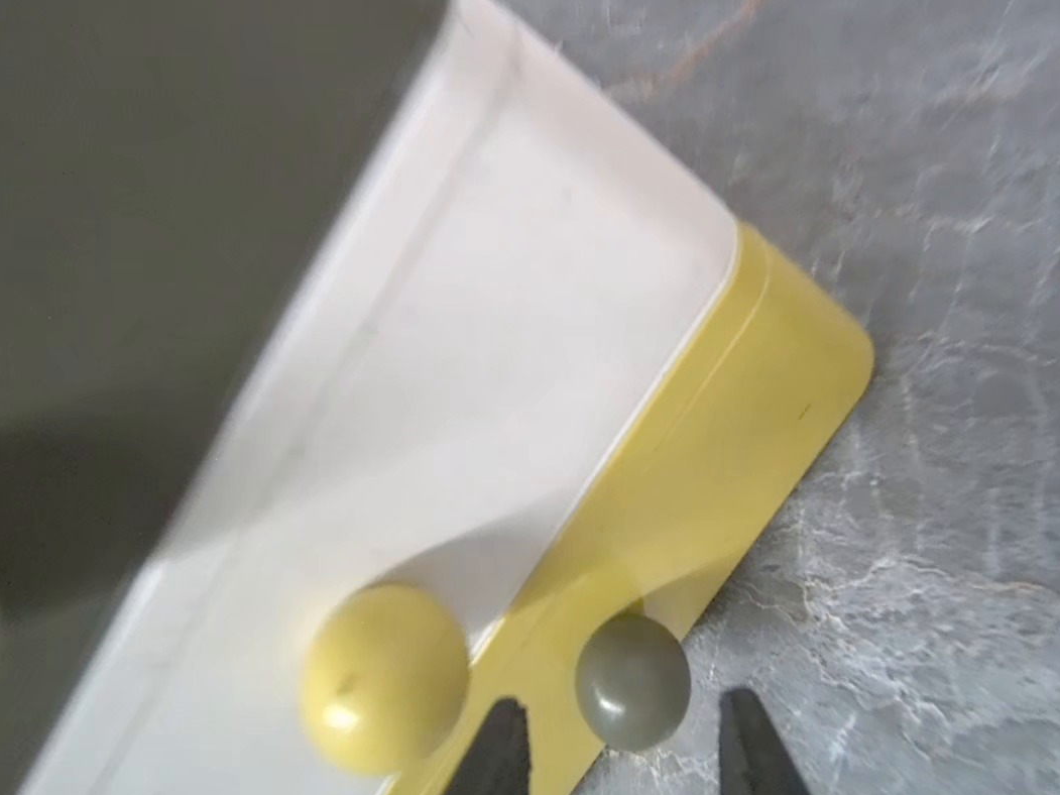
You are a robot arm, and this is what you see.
Query: If the yellow knob near <384, 680> should be pushed toward the grey knob near <633, 684>, do the fingers go on its right or left side in the camera image?
Result: left
Query: To approach the grey knob near <633, 684> from the side facing the yellow knob near <384, 680>, do I come in from the left or right, in the camera view?
Result: left
